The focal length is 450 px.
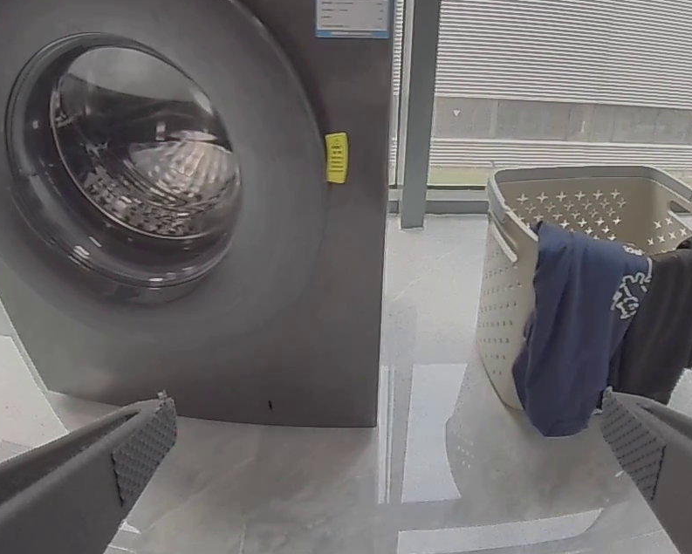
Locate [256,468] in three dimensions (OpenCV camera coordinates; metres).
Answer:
(-0.137, 0.298, 0.694)

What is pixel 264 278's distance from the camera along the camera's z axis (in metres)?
0.523

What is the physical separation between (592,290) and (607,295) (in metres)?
0.025

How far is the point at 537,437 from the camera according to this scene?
714 millimetres

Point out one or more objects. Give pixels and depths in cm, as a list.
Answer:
- basket (593,206): 77.9 cm
- machine (169,118): 46.4 cm

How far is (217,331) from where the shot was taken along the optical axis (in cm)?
60.6

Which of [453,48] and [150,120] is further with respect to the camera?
[453,48]

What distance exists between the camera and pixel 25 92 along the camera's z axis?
0.427 metres

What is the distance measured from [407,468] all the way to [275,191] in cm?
48.3

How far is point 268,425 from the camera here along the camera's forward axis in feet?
2.442

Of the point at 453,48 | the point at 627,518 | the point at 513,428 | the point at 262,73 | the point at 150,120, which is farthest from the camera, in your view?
the point at 453,48

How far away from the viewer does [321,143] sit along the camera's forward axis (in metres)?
0.396

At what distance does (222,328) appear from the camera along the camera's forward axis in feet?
1.974

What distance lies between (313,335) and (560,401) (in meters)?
0.345

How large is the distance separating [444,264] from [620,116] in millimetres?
735

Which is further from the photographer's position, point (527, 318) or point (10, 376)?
point (10, 376)

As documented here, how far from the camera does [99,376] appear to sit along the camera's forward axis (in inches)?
27.81

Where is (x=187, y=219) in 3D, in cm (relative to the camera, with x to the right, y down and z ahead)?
(-19.7, -6.6, 54.9)
